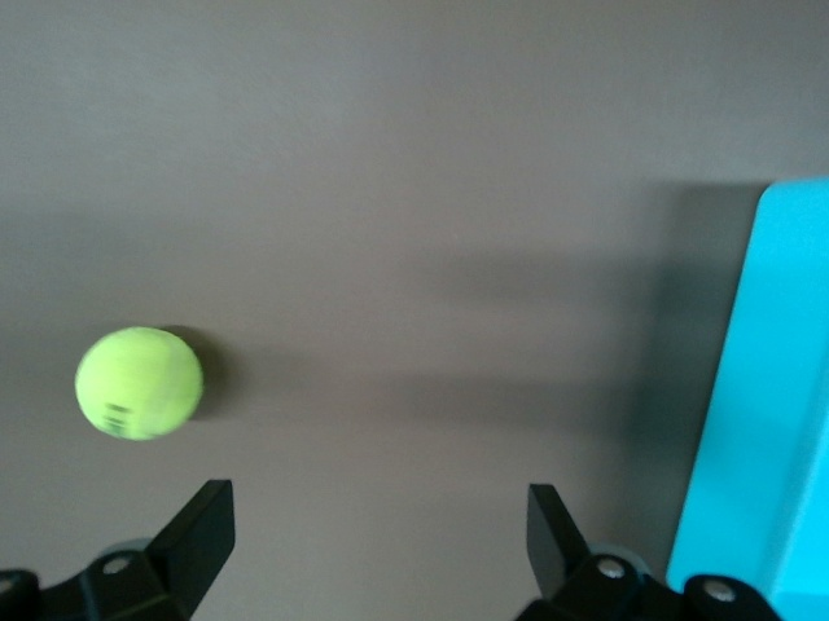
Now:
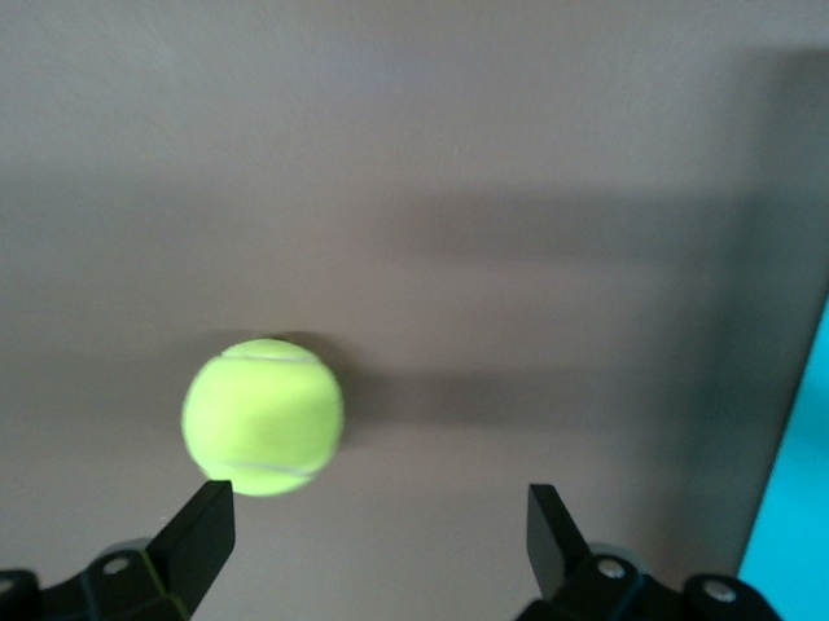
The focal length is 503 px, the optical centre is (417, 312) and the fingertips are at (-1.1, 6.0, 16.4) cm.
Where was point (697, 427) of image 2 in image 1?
[630, 435]
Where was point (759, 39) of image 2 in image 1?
[666, 175]
